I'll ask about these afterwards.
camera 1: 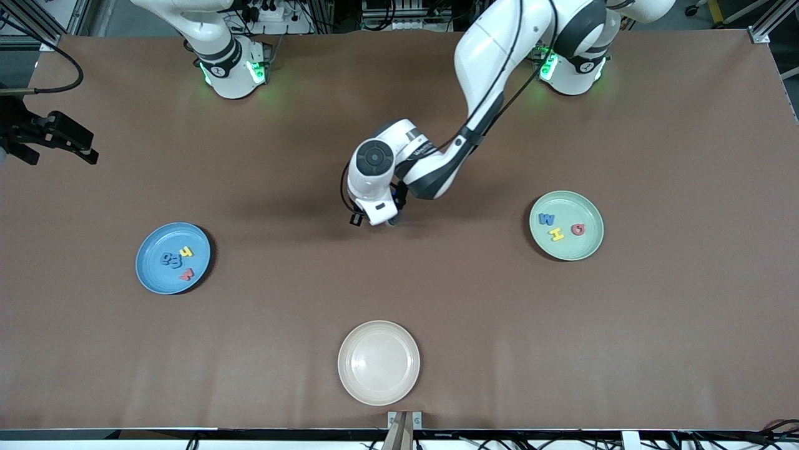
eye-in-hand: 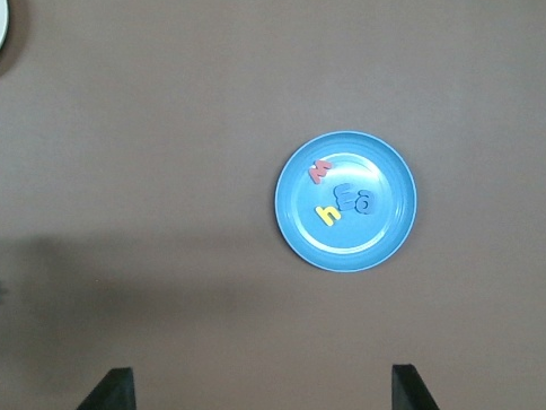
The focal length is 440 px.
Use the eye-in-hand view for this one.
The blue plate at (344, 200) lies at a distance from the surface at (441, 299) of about 208 mm.
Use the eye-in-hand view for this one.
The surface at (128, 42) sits 625 mm from the camera.
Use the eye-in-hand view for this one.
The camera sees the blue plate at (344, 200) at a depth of 624 mm.
